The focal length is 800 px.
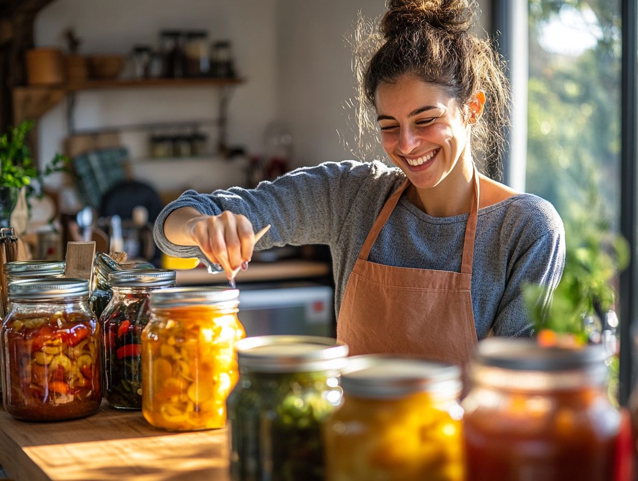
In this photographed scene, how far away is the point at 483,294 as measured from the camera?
1.54 meters

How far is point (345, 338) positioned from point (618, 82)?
5.76ft

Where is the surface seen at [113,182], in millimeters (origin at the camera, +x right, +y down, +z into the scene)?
(-1236, -347, 4789)

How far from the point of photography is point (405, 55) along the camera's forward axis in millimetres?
1563

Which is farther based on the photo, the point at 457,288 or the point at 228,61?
the point at 228,61

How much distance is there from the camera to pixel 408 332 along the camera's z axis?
60.3 inches

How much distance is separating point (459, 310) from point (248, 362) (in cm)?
80

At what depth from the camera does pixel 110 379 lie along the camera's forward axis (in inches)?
49.8

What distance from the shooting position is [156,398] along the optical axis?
1.08 m

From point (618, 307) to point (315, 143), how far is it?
7.58ft

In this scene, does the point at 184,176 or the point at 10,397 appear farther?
the point at 184,176

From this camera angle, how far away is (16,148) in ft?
6.80

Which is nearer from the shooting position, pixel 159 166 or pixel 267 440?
pixel 267 440

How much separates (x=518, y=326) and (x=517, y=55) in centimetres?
225

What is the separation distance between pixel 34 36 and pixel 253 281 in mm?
2025

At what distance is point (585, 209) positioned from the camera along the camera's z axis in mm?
2994

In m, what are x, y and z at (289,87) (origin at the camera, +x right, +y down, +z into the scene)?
(-0.19, -0.98, 5.10)

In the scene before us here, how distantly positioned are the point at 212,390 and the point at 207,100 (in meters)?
4.24

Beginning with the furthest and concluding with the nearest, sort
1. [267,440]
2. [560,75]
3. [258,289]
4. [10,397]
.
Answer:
1. [258,289]
2. [560,75]
3. [10,397]
4. [267,440]

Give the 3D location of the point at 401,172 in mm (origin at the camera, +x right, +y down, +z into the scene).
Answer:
(186, -153, 1798)

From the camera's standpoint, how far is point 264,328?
400cm

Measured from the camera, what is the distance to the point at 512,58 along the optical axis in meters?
3.44

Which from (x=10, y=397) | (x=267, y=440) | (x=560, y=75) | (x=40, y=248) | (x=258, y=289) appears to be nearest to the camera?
(x=267, y=440)
